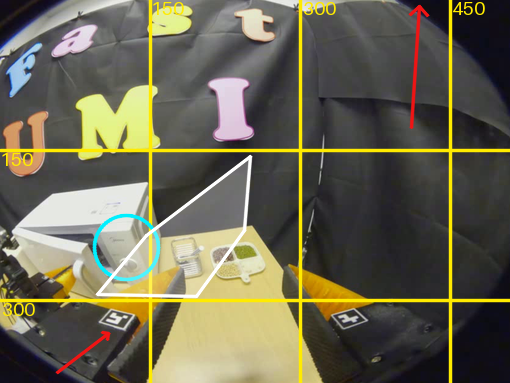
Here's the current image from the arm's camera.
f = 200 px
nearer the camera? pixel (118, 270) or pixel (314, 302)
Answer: Pixel (314, 302).
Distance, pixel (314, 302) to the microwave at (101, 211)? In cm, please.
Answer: 51.1cm.
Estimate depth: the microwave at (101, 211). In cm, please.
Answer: 38.0cm.
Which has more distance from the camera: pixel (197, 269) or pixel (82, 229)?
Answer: Pixel (197, 269).
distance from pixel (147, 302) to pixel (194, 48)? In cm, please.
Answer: 91.9cm.
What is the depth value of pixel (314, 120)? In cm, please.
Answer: 87.4cm.
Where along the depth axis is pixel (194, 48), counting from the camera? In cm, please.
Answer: 58.0cm.
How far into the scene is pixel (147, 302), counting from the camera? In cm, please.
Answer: 8.0cm.
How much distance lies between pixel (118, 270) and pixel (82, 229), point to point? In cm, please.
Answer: 17.1cm.
